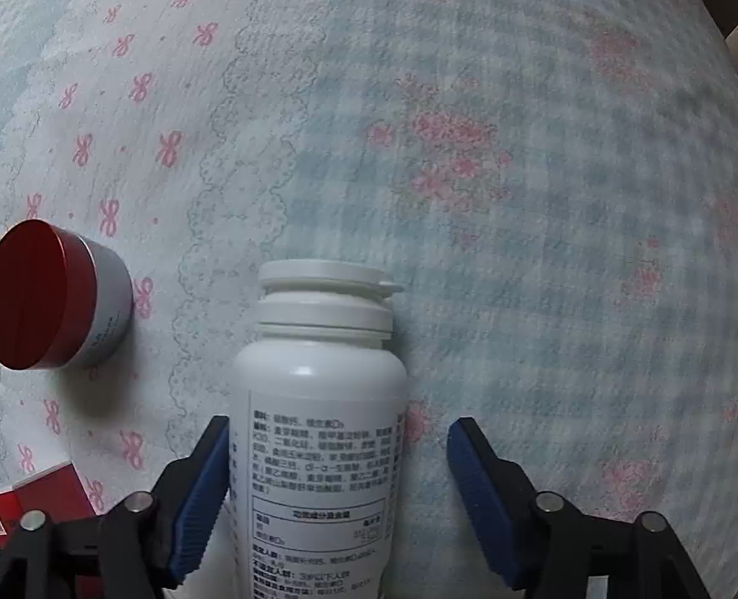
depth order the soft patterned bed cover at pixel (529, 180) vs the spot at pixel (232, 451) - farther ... The soft patterned bed cover at pixel (529, 180)
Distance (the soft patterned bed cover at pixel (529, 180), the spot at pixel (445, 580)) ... 15.3 cm
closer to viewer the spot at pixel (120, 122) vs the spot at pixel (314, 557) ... The spot at pixel (314, 557)
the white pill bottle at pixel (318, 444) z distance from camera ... 8.3 cm
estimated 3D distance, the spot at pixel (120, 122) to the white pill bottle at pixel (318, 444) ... 15.4 cm
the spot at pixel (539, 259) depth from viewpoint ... 12.6 cm
